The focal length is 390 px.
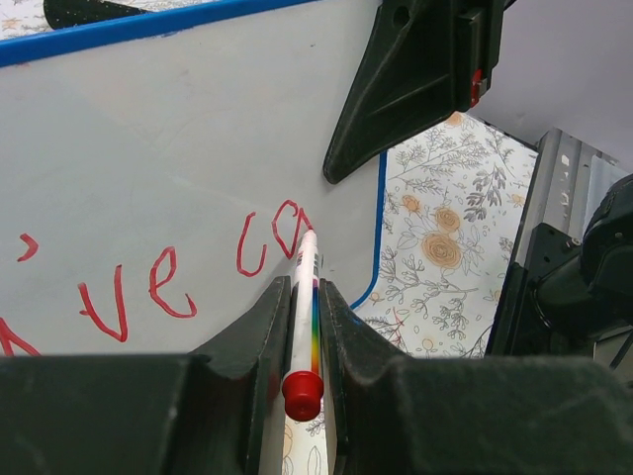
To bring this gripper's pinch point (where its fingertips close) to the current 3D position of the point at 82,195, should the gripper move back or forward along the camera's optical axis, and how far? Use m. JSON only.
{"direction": "back", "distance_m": 0.022}

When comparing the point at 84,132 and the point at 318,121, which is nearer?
the point at 84,132

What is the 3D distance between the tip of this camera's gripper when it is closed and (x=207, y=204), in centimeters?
5.4

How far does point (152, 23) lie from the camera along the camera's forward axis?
11.8 cm

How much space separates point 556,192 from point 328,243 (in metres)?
0.355

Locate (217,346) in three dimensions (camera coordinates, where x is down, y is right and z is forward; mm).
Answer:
(22, -19, 81)

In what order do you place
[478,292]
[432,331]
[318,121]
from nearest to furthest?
[318,121] < [432,331] < [478,292]

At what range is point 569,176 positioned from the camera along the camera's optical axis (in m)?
0.472

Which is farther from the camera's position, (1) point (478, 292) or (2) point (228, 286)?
(1) point (478, 292)

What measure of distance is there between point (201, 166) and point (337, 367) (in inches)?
4.26

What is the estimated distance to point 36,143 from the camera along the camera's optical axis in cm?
11.3

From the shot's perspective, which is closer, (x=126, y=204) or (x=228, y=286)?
(x=126, y=204)

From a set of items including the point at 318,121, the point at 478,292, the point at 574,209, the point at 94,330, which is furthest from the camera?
the point at 574,209

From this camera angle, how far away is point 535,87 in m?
0.494

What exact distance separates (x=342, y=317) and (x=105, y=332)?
0.359 feet

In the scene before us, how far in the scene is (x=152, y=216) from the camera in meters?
0.148

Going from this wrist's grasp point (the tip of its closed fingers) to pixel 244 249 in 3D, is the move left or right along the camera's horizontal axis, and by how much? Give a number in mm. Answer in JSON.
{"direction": "left", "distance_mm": 30}

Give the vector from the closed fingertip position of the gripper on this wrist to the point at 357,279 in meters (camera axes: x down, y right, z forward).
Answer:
(0.009, 0.036, 0.127)

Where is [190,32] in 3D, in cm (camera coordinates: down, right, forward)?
(-6.9, -3.9, 12.7)

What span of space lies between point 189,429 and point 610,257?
293 millimetres

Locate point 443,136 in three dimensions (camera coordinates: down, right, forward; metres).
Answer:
(-0.124, 0.160, 0.458)

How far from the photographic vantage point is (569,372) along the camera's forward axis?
0.033m

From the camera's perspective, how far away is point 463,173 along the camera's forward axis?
1.403 ft

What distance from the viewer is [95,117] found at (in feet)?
0.393

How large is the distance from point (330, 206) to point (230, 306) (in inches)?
3.02

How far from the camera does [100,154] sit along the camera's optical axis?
0.126m

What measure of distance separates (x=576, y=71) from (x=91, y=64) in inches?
21.41
